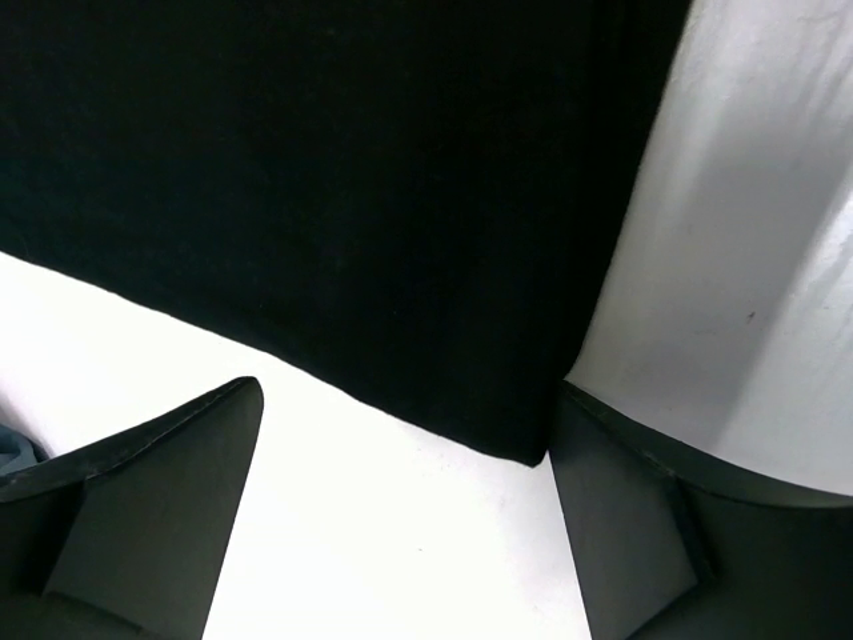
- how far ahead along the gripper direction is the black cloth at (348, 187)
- Approx. 0.04 m.
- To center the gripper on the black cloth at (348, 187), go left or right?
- The answer is left.
